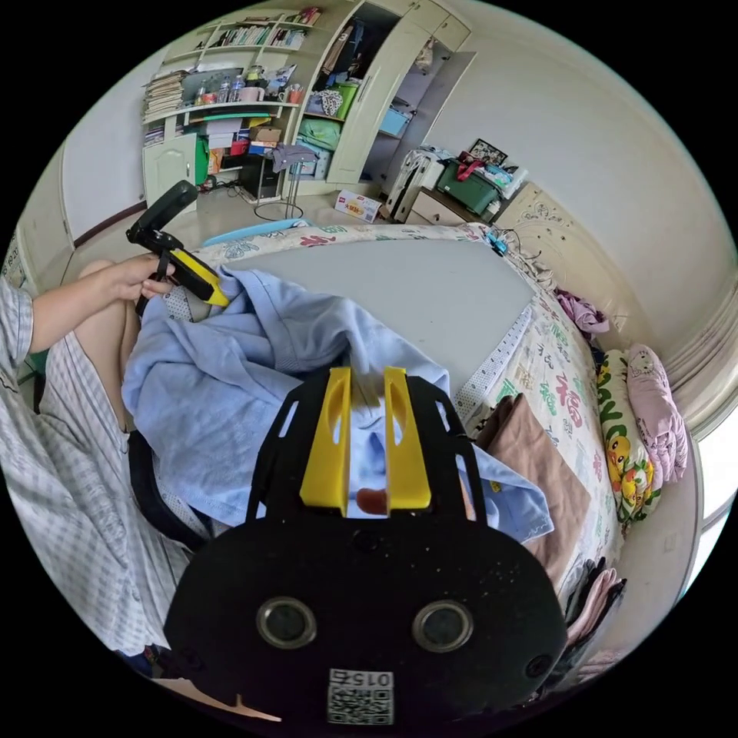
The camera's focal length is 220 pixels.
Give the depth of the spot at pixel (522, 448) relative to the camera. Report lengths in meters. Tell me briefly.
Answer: Close to 0.34 meters.
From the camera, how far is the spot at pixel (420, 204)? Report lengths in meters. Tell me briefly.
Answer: 1.78 meters, roughly.
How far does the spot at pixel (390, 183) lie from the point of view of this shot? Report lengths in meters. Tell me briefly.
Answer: I'd estimate 2.36 meters.
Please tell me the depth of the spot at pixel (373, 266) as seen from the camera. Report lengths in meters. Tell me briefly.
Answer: Somewhere near 0.59 meters.
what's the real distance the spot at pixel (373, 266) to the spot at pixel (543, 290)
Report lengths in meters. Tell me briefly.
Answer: They're about 1.79 meters apart.
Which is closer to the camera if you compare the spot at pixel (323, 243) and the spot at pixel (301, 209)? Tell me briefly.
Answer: The spot at pixel (323, 243), I think.
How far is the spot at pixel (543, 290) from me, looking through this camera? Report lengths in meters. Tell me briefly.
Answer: Roughly 1.44 meters.
